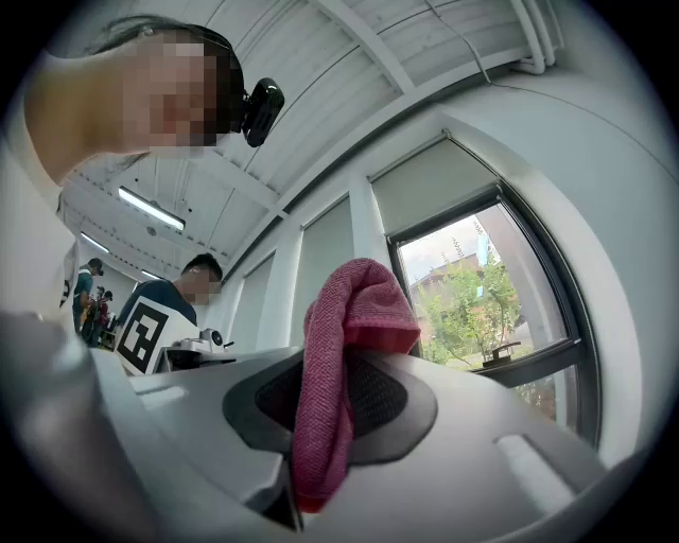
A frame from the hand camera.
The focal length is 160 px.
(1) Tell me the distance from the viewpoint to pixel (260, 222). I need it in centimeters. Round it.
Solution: 188cm.
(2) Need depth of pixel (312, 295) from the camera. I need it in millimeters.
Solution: It's 1216mm away.
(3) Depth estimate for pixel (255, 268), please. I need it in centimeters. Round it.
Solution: Maybe 246cm.
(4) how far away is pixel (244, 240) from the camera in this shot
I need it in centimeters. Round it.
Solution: 240cm from the camera.
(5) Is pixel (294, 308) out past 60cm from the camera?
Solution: yes
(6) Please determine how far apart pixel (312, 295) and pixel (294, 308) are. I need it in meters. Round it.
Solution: About 0.23m.
